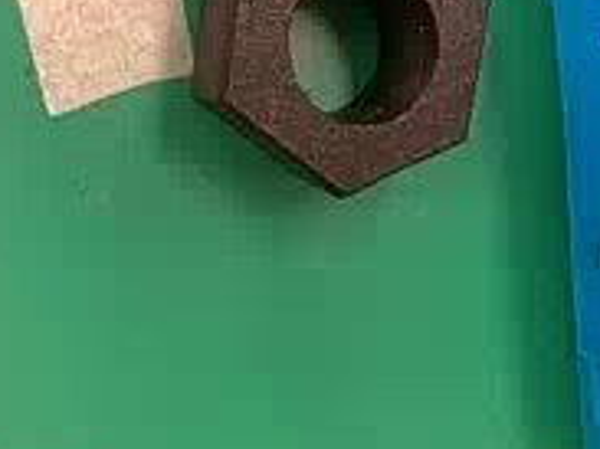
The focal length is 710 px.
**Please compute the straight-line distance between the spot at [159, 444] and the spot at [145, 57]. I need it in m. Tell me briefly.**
That's roughly 0.146 m.

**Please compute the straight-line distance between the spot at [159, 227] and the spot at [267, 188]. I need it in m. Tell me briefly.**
That's roughly 0.041 m.

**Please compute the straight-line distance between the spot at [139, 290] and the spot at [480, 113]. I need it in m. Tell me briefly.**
That's roughly 0.153 m.

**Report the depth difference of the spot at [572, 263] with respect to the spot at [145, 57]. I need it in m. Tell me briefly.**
The gap is 0.069 m.

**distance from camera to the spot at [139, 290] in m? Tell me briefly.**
Approximately 0.275 m.

